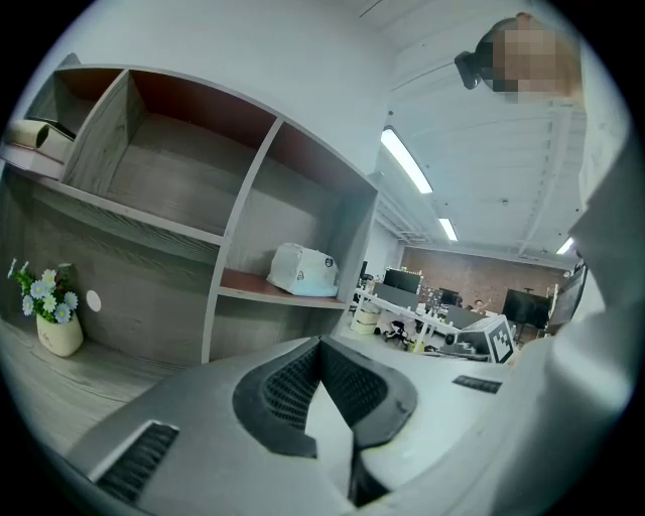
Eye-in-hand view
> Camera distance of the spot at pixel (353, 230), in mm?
368mm or so.
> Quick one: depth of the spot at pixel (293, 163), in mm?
317mm from the camera.
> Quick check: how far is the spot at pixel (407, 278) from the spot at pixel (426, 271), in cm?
roughly 311.2cm
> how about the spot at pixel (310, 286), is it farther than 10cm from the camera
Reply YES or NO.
YES
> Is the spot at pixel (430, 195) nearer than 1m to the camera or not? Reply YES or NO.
NO
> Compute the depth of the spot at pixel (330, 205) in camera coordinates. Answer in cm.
41.9cm from the camera.
